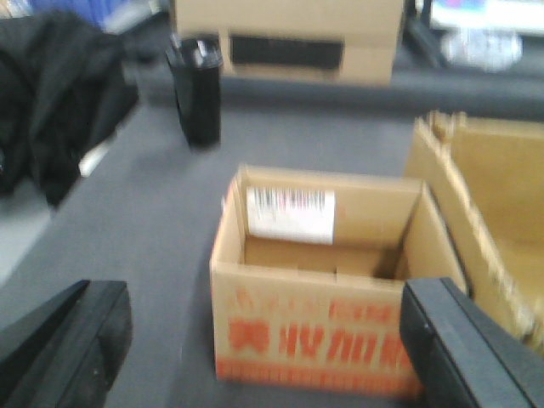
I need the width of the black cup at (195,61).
Best guess: 7.8 centimetres.

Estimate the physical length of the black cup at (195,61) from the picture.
I'd say 19.8 centimetres.

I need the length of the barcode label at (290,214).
About 9.8 centimetres, I think.

